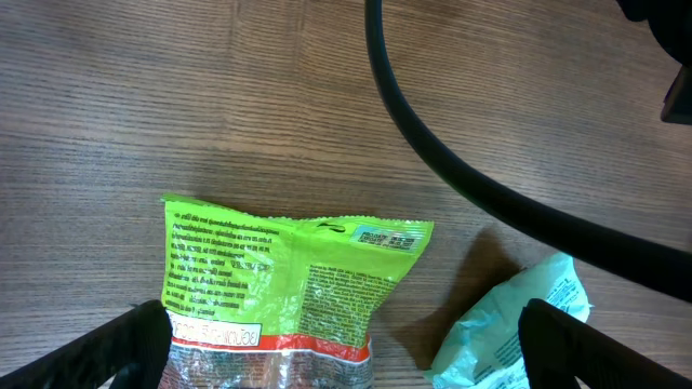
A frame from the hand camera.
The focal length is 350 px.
Should you shift left or right to be lined up with the green snack bag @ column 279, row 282?
Left.
After a 3 cm push forward along its pointing axis, is the end effector still shy of the green snack bag?
Yes.
How far does the hand need to go straight ahead to be even with the pale teal plastic packet (cm)?
7.6 cm.
Measure the sideways offset of the pale teal plastic packet from the jaws. [cm]
8.2 cm right.
In the wrist camera's image, what's the vertical gap between the pale teal plastic packet and the gripper's pointing direction (cm)?
11.3 cm down.
